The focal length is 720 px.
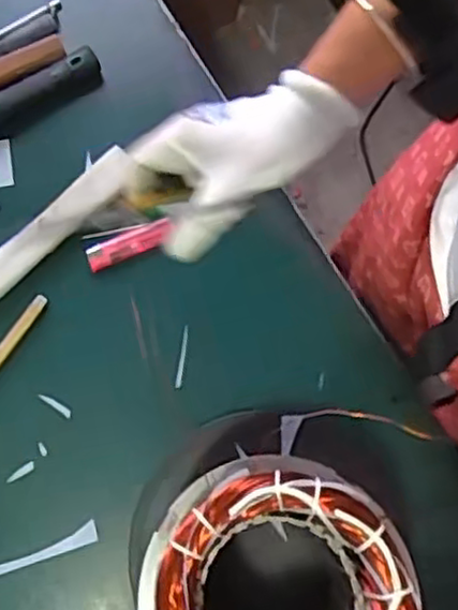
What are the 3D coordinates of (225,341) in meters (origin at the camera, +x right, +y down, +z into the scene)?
(-0.003, 0.029, 0.601)

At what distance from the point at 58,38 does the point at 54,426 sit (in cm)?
34.1

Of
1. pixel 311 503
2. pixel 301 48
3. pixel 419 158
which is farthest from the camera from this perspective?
pixel 301 48

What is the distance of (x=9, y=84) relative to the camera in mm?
615

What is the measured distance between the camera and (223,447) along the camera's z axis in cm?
57.5

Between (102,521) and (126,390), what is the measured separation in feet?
0.320

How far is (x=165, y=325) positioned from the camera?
23.49 inches

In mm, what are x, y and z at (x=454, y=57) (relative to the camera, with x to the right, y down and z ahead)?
(134, -148, 429)

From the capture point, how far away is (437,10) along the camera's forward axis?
1.281 ft

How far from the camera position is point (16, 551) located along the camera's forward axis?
553 mm

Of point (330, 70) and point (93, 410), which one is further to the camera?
point (93, 410)

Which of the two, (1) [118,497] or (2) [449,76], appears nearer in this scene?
(2) [449,76]

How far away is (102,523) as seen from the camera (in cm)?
56.0

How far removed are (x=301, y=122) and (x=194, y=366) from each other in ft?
0.802

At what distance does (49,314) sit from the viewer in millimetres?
587

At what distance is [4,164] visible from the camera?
612 millimetres

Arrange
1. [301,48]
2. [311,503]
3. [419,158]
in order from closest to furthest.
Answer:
[311,503], [419,158], [301,48]

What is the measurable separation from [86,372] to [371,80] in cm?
32.0

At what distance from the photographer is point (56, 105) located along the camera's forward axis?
62.0 cm

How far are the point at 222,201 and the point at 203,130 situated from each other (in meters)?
0.044

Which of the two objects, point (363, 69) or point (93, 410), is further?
point (93, 410)

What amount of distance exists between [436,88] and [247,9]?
4.154 ft

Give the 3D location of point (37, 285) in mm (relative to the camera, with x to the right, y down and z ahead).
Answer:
(-157, -15, 584)
